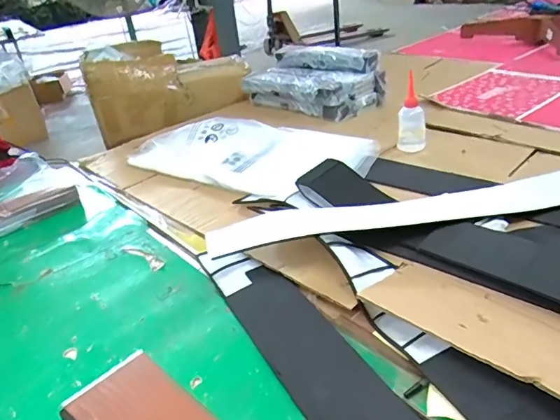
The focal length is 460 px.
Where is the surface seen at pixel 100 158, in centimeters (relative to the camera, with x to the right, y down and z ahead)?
(-47.7, -13.7, 123.1)

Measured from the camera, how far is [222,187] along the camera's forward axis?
100.1cm

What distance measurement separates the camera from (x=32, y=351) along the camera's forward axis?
647mm

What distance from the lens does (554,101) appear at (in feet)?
3.98

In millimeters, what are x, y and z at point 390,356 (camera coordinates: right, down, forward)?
(136, 181, 572)

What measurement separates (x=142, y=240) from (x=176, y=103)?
0.71 m

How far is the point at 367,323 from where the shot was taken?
2.031 feet

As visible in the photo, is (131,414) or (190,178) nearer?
(131,414)

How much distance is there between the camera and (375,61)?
1.27m

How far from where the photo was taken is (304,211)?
829 mm

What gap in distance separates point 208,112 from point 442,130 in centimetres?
73.3

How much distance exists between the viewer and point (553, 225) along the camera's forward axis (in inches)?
29.66

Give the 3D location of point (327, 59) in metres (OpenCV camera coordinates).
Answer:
(0.137, -0.436, 1.346)

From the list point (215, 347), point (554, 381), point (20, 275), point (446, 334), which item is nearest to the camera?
point (554, 381)

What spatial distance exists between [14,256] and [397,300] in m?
0.70

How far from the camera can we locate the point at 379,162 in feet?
3.36

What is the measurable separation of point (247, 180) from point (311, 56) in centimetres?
57.9

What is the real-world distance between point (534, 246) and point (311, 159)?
19.66 inches

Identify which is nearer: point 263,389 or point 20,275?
point 263,389

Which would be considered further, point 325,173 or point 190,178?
point 190,178

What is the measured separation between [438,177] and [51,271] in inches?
29.72

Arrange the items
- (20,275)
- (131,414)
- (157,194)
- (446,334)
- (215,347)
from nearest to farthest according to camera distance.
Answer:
(131,414), (446,334), (215,347), (20,275), (157,194)

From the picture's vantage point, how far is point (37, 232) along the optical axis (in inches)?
36.56
